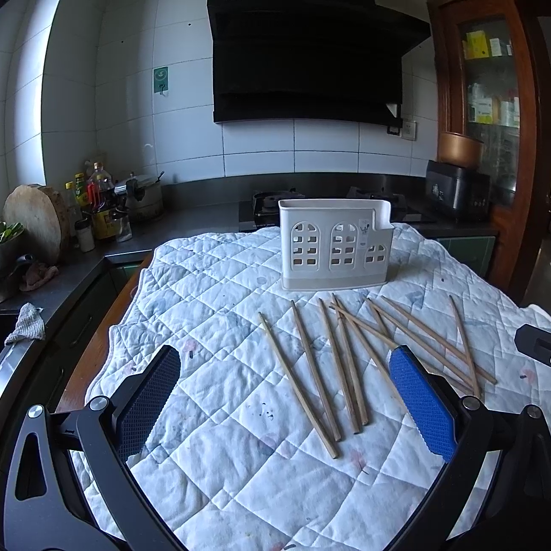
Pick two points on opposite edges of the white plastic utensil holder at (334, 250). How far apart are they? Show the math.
Physical size ≈ 15.6 cm
Edge pixels: (336, 199), (338, 289)
Size in pixels = √((338 − 336)² + (289 − 199)²) = 90 px
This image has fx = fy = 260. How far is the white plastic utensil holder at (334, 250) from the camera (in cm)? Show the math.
Depth = focal length × physical size / size in pixels = 260 × 15.6 / 90 = 45.1 cm
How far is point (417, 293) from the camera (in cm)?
42.2
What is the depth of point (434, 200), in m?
1.010
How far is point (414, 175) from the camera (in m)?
1.260
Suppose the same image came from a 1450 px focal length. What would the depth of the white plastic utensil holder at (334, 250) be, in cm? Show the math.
Depth = focal length × physical size / size in pixels = 1450 × 15.6 / 90 = 251.3 cm
